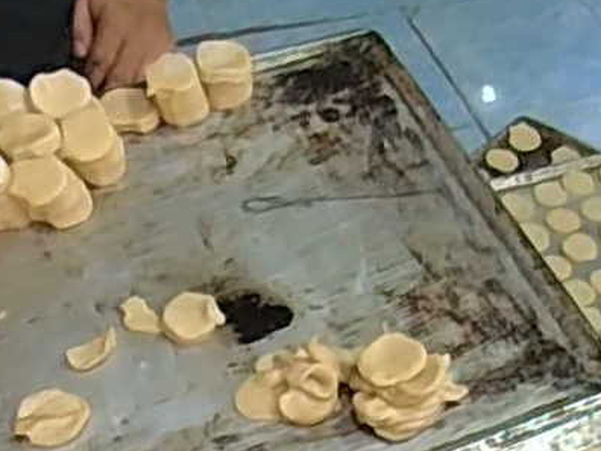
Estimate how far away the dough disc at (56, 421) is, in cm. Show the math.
Endpoints: (15, 417), (89, 417)
True size ~ 3.7 cm
Apparent size = 89 - 15 = 74 px
Focal length ~ 970 px
Distance = focal length * true size / apparent size = 970 * 3.7 / 74 = 48.5 cm
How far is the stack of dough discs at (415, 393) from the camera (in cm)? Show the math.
Endpoints: (355, 417), (449, 355)
True size ~ 5.6 cm
Apparent size = sqrt((449 - 355)**2 + (417 - 355)**2) = 113 px
Distance = focal length * true size / apparent size = 970 * 5.6 / 113 = 48.1 cm
